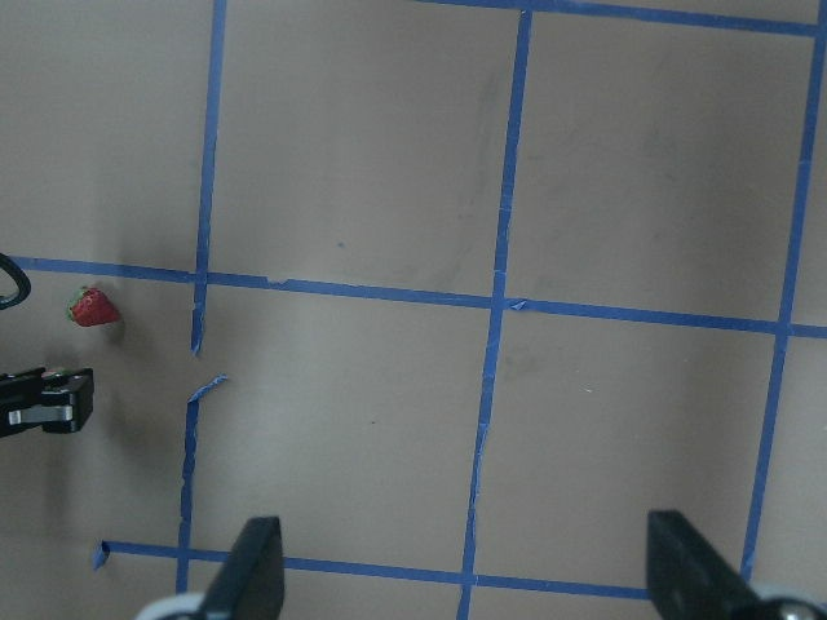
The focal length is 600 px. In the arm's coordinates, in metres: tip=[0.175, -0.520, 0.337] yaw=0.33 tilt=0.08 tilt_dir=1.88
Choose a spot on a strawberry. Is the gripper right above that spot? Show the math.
Strawberry: at (91, 309)
Where the gripper would land: (434, 373)
Error right in the image ≈ -0.267 m
Error up in the image ≈ 0.061 m
Image right, in the arm's axes = (cos(yaw), sin(yaw)) = (cos(0.33), sin(0.33)) = (0.946, 0.324)
Image up, in the arm's axes = (-sin(yaw), cos(yaw)) = (-0.324, 0.946)
Move = error right × image right + error up × image up = -0.267 × (0.946, 0.324) + 0.061 × (-0.324, 0.946) = (-0.272, -0.029) m
Goal = tip + move = (0.175, -0.520) + (-0.272, -0.029) = (-0.097, -0.549) m
Distance to move = √((-0.272)² + (-0.029)²) = 0.274 m
Lined up (within 0.02 m)? 0.274 ≥ 0.02, so no
